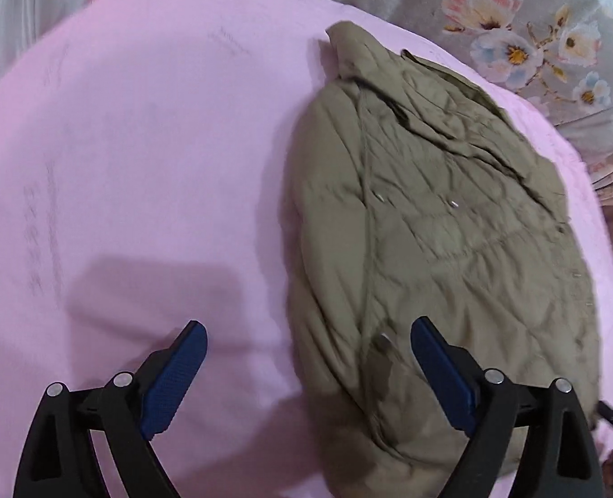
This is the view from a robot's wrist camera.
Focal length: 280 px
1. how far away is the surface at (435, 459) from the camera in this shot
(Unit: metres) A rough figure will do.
0.11 metres, roughly.
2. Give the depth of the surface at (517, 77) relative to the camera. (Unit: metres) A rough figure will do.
The camera is 0.50 metres from the surface at (517, 77).
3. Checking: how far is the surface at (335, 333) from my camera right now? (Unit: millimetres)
The surface at (335, 333) sits about 133 millimetres away.
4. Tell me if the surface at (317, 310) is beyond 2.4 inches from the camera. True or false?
true
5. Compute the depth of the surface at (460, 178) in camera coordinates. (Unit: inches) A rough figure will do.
About 9 inches from the camera.
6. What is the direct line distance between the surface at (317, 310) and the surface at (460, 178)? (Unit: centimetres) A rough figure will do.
Roughly 18 centimetres.
